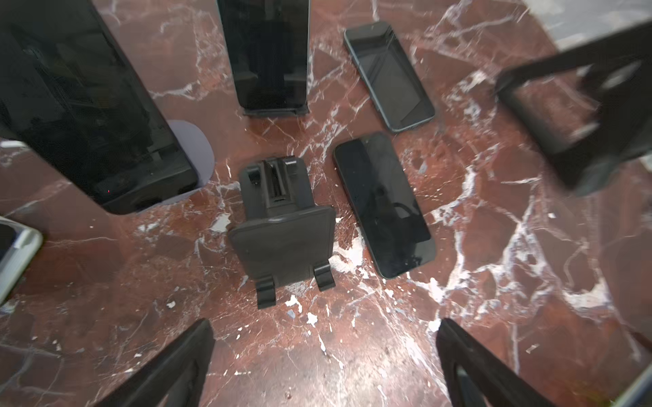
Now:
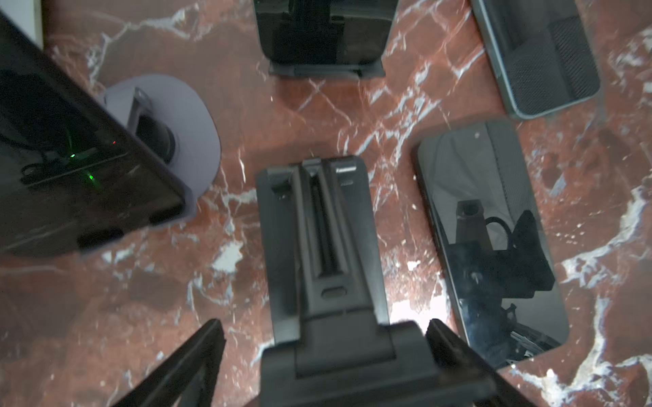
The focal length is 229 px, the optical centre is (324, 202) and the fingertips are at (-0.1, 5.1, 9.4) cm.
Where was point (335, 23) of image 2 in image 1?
[288, 86]
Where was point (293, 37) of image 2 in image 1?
[258, 94]
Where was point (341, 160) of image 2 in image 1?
[288, 158]
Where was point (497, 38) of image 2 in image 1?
[373, 90]
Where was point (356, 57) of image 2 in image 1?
[292, 103]
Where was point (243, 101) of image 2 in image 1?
[228, 132]
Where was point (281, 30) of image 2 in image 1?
[250, 93]
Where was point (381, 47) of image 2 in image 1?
[305, 97]
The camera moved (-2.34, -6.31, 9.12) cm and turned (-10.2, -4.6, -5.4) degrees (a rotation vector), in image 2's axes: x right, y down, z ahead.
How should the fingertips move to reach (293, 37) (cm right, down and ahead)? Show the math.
Match in image 1: (258, 94)
Lens distortion: small
Corrected for the turn = (258, 94) rotated by (10.2, 4.6, 5.4) degrees = (285, 36)
Disparity in x = 285 - 293 = -8 px, too small to triangulate
Depth ≈ 12.1 cm
Right of the camera ≈ -1.6 cm
Down from the camera ≈ -8.2 cm
From the fingertips = (right, down, depth) - fingertips = (-1.6, -8.2, 12.1) - (-0.1, 5.1, 9.4) = (-1.5, -13.3, 2.7) cm
Between the fingers? no
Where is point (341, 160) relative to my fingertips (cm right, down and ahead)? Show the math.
Match in image 1: (288, 158)
Lens distortion: small
Corrected for the turn = (288, 158) rotated by (10.2, 4.6, 5.4) degrees = (312, 112)
Disparity in y = 112 - 160 = -48 px
Pixels from centre = 112 - 202 = -90 px
Depth = (focal length × move down - pixels from centre × move ahead) / disparity = (229 × (-6.31) - (-90) × 9.12) / (-48) = (-1444.99 - (-820.8)) / (-48) = -624.19 / (-48) = 13.0 cm
Right of the camera ≈ 0.9 cm
Down from the camera ≈ -2.2 cm
From the fingertips = (right, down, depth) - fingertips = (0.9, -2.2, 13.0) - (-0.1, 5.1, 9.4) = (1.0, -7.3, 3.6) cm
Between the fingers? no
